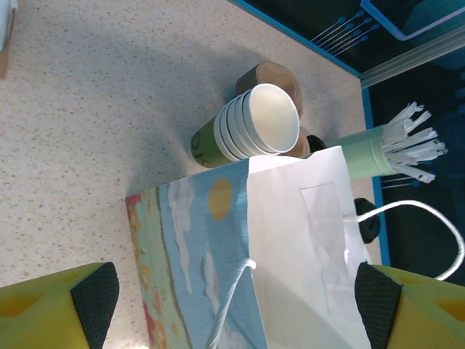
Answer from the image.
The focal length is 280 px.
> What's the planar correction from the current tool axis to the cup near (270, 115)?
right 4.4 cm, down 3.0 cm
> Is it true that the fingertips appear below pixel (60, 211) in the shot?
yes
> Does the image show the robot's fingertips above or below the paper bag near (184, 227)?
below
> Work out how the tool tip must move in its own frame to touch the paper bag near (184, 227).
left 4.5 cm, down 8.0 cm, forward 13.0 cm
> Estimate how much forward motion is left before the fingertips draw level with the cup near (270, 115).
30.7 cm
